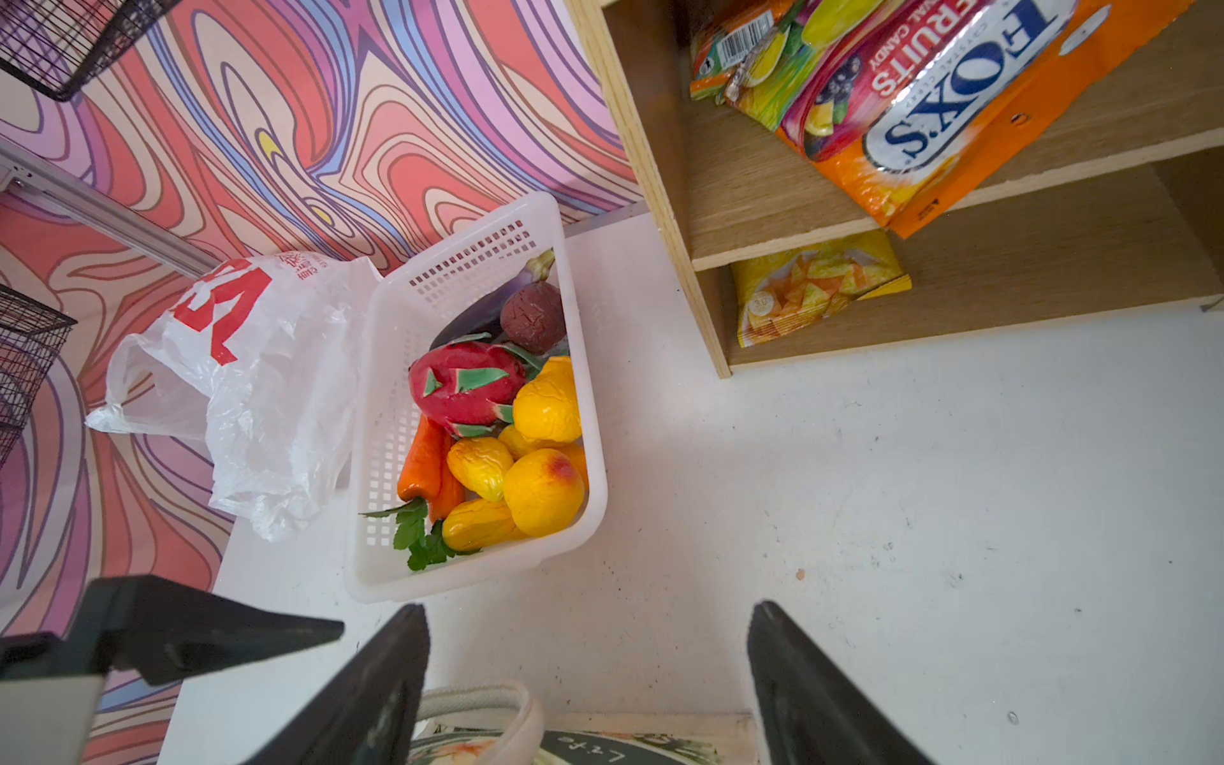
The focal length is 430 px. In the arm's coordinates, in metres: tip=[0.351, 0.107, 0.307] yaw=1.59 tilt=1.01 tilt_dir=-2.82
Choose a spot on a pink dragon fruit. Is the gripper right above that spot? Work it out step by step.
Pink dragon fruit: pixel (464, 384)
Spot straight below the gripper: (746, 614)
Gap right in the image ≈ -0.218 m
Gap up in the image ≈ 0.189 m
Image right, in the arm's axes = (cos(yaw), sin(yaw)) = (cos(1.59), sin(1.59)) = (-0.019, 1.000)
Image up, in the arm's axes = (-sin(yaw), cos(yaw)) = (-1.000, -0.019)
Move = gap right · image right + gap up · image up = -0.218 · (-0.019, 1.000) + 0.189 · (-1.000, -0.019) = (-0.185, -0.222) m
New position = tip + move = (0.351, 0.107) + (-0.185, -0.222) = (0.166, -0.115) m
Distance to move = √((-0.185)² + (-0.222)²) = 0.289 m
Lined up (within 0.02 m)? 0.289 ≥ 0.02, so no
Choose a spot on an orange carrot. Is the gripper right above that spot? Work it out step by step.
Orange carrot: pixel (421, 464)
Spot straight below the gripper: (746, 614)
Gap right in the image ≈ -0.292 m
Gap up in the image ≈ 0.134 m
Image right, in the arm's axes = (cos(yaw), sin(yaw)) = (cos(1.59), sin(1.59)) = (-0.019, 1.000)
Image up, in the arm's axes = (-sin(yaw), cos(yaw)) = (-1.000, -0.019)
Move = gap right · image right + gap up · image up = -0.292 · (-0.019, 1.000) + 0.134 · (-1.000, -0.019) = (-0.128, -0.295) m
New position = tip + move = (0.351, 0.107) + (-0.128, -0.295) = (0.223, -0.188) m
Distance to move = √((-0.128)² + (-0.295)²) = 0.322 m
Lined up (within 0.02 m)? 0.322 ≥ 0.02, so no
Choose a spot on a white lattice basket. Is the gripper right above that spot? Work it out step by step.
White lattice basket: pixel (378, 464)
Spot straight below the gripper: (746, 614)
Gap right in the image ≈ -0.337 m
Gap up in the image ≈ 0.136 m
Image right, in the arm's axes = (cos(yaw), sin(yaw)) = (cos(1.59), sin(1.59)) = (-0.019, 1.000)
Image up, in the arm's axes = (-sin(yaw), cos(yaw)) = (-1.000, -0.019)
Move = gap right · image right + gap up · image up = -0.337 · (-0.019, 1.000) + 0.136 · (-1.000, -0.019) = (-0.130, -0.340) m
New position = tip + move = (0.351, 0.107) + (-0.130, -0.340) = (0.221, -0.233) m
Distance to move = √((-0.130)² + (-0.340)²) = 0.364 m
Lined up (within 0.02 m)? 0.364 ≥ 0.02, so no
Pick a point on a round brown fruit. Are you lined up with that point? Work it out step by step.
Round brown fruit: pixel (533, 317)
Spot straight below the gripper: (746, 614)
Gap right in the image ≈ -0.166 m
Gap up in the image ≈ 0.267 m
Image right, in the arm's axes = (cos(yaw), sin(yaw)) = (cos(1.59), sin(1.59)) = (-0.019, 1.000)
Image up, in the arm's axes = (-sin(yaw), cos(yaw)) = (-1.000, -0.019)
Move = gap right · image right + gap up · image up = -0.166 · (-0.019, 1.000) + 0.267 · (-1.000, -0.019) = (-0.264, -0.171) m
New position = tip + move = (0.351, 0.107) + (-0.264, -0.171) = (0.087, -0.064) m
Distance to move = √((-0.264)² + (-0.171)²) = 0.315 m
Lined up (within 0.02 m)? 0.315 ≥ 0.02, so no
